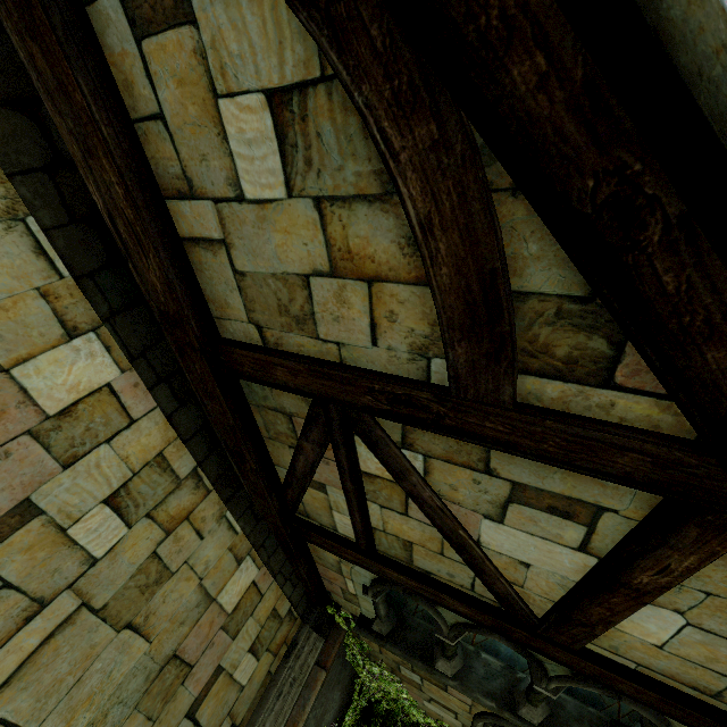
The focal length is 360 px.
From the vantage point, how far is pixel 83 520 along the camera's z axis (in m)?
2.52

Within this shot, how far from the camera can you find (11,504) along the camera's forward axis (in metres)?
2.17

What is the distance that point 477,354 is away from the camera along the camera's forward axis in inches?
67.5

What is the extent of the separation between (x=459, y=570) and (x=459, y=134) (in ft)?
10.6

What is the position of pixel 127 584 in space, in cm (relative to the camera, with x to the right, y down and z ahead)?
(-186, 174, 286)

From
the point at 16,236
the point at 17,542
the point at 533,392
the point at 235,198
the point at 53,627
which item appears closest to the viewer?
the point at 533,392

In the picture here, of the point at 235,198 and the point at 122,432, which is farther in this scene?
the point at 122,432

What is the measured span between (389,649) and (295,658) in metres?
1.26

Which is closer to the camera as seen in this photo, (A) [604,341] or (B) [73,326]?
(A) [604,341]

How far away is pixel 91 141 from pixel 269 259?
1056mm

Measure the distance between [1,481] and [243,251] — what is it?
6.37 feet

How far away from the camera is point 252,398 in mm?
3047

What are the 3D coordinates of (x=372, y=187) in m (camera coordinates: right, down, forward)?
(0.04, -0.74, 1.54)

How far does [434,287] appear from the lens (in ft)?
5.30

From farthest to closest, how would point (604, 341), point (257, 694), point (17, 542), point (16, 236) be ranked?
point (257, 694) > point (17, 542) > point (16, 236) > point (604, 341)

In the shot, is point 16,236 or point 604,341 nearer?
point 604,341

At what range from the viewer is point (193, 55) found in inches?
61.6

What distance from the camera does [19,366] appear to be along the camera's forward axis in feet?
6.97

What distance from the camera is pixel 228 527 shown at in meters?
3.72

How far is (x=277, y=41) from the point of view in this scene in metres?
1.38

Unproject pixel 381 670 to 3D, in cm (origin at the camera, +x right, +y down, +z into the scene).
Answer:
(31, 538, 636)

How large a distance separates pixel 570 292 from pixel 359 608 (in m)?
5.31

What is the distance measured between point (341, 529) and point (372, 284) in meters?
2.91
